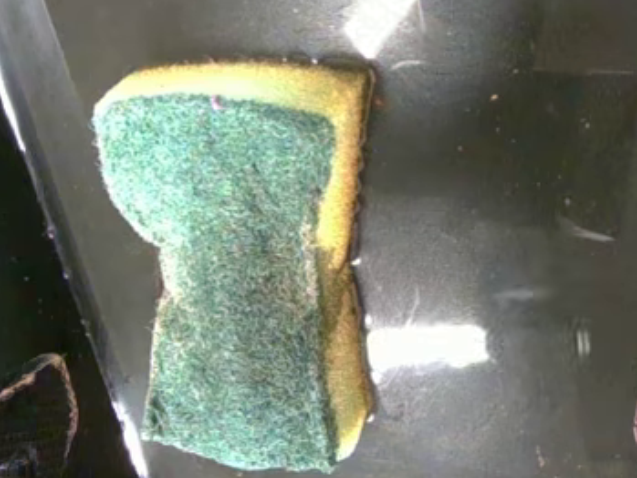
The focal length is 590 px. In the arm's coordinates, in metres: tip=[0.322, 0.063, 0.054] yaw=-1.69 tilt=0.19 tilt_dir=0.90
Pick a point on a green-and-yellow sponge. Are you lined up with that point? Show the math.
Green-and-yellow sponge: pixel (250, 285)
Where the gripper would land: (389, 241)
Error right in the picture: about -0.028 m
Error up in the picture: about 0.000 m
Picture right, in the arm's axes = (cos(yaw), sin(yaw)) = (cos(-1.69), sin(-1.69)) = (-0.119, -0.993)
Picture up, in the arm's axes = (-sin(yaw), cos(yaw)) = (0.993, -0.119)
Move = error right * picture right + error up * picture up = -0.028 * (-0.119, -0.993) + 0.000 * (0.993, -0.119) = (0.003, 0.028) m
Goal = tip + move = (0.322, 0.063) + (0.003, 0.028) = (0.325, 0.091) m
Length of the move = sqrt(0.003^2 + 0.028^2) = 0.028 m
Lined up (within 0.02 m)? 0.028 >= 0.02, so no
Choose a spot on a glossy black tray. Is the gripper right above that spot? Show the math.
Glossy black tray: pixel (541, 121)
Where the gripper would land: (389, 241)
Error right in the picture: about 0.032 m
Error up in the picture: about 0.032 m
Picture right, in the arm's axes = (cos(yaw), sin(yaw)) = (cos(-1.69), sin(-1.69)) = (-0.119, -0.993)
Picture up, in the arm's axes = (-sin(yaw), cos(yaw)) = (0.993, -0.119)
Move = error right * picture right + error up * picture up = 0.032 * (-0.119, -0.993) + 0.032 * (0.993, -0.119) = (0.028, -0.036) m
Goal = tip + move = (0.322, 0.063) + (0.028, -0.036) = (0.350, 0.027) m
Length of the move = sqrt(0.028^2 + (-0.036)^2) = 0.046 m
Lined up (within 0.02 m)? 0.046 >= 0.02, so no
